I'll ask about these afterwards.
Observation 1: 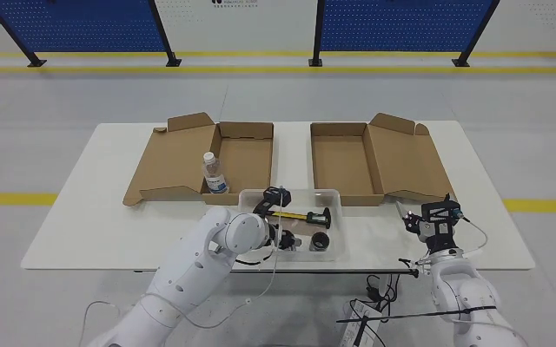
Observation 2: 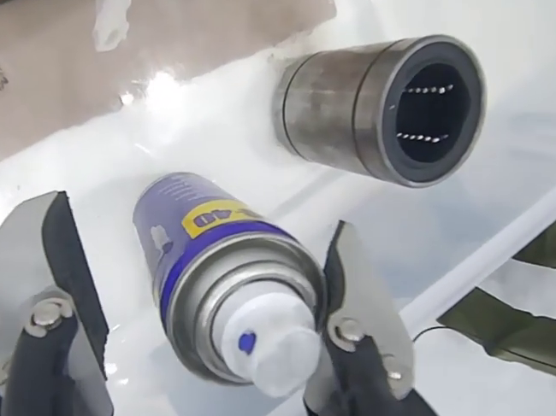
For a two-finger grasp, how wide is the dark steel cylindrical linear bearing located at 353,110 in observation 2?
4.9cm
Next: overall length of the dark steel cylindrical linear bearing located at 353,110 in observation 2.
8.4cm
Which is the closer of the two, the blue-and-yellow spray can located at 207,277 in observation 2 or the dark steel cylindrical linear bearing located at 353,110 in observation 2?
the blue-and-yellow spray can
